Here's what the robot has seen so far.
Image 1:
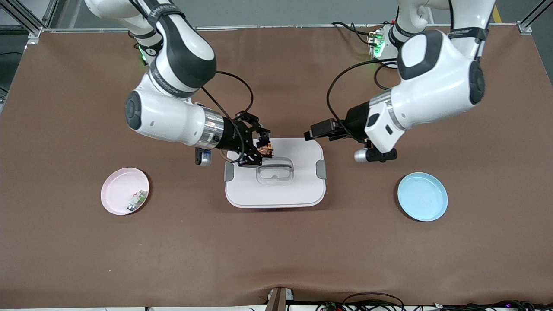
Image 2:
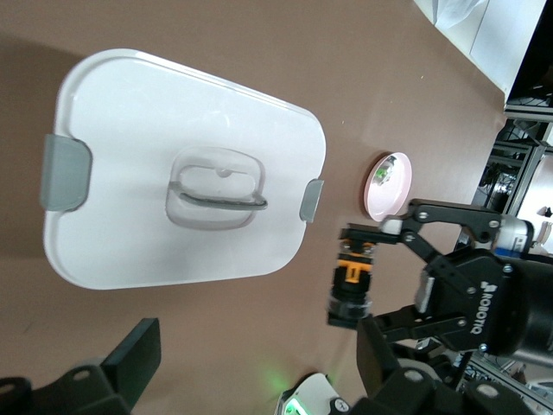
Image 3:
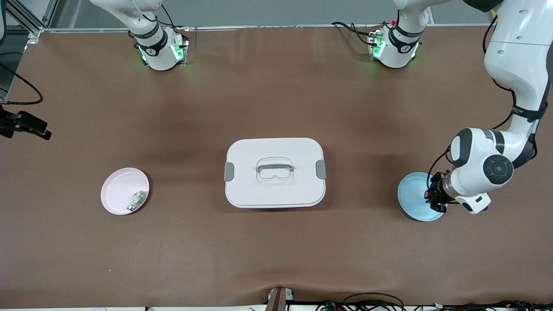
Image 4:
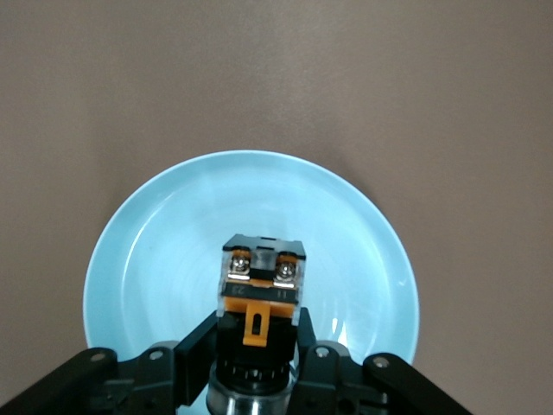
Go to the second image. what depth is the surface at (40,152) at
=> 394 mm
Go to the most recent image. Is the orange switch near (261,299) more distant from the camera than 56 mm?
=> yes
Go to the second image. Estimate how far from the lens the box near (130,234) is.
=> 340 mm
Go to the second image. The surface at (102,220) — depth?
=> 318 mm
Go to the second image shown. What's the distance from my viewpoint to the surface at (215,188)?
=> 387 mm
